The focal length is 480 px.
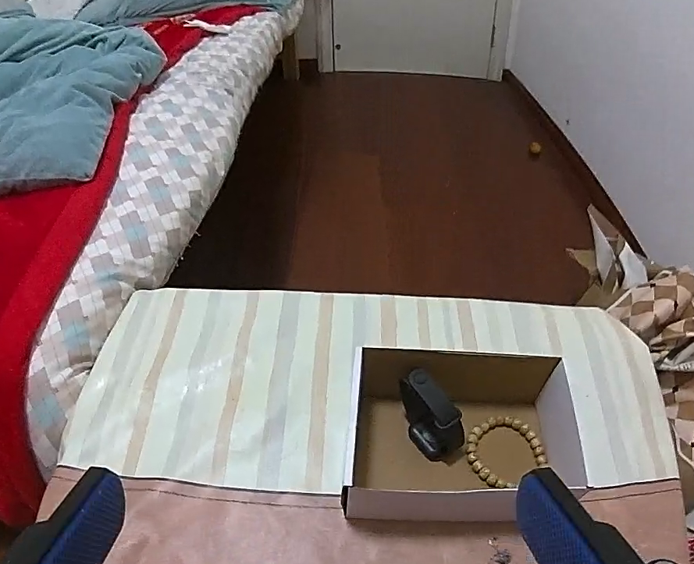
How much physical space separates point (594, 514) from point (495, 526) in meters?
0.094

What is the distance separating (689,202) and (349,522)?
110.4cm

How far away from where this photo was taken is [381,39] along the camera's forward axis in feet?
6.980

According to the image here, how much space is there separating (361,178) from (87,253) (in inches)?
43.06

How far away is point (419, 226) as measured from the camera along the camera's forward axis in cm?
133.1

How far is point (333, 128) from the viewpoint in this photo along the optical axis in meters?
1.764

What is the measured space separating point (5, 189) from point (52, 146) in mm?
105

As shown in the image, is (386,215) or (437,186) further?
(437,186)

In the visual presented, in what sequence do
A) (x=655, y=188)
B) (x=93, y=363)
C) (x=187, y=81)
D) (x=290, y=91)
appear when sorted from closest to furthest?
(x=93, y=363) < (x=187, y=81) < (x=655, y=188) < (x=290, y=91)

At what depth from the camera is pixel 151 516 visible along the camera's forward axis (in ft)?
1.070

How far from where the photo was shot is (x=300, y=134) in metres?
1.720

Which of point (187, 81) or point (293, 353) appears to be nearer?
point (293, 353)

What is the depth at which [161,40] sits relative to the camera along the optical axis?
1.154 m

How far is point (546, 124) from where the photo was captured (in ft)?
5.862

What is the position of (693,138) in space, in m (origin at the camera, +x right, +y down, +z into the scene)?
(0.834, -0.367, 0.894)

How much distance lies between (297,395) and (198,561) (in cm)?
17.0

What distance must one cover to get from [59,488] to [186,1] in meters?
1.701

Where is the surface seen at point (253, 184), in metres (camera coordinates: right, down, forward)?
(-0.290, -0.310, 1.465)

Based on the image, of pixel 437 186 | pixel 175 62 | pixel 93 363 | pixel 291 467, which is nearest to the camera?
pixel 291 467

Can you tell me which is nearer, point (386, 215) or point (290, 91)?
point (386, 215)

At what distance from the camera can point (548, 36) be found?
167.1 cm

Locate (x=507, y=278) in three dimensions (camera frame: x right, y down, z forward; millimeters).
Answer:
(413, -16, 1191)

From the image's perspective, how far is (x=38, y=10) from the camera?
5.158ft
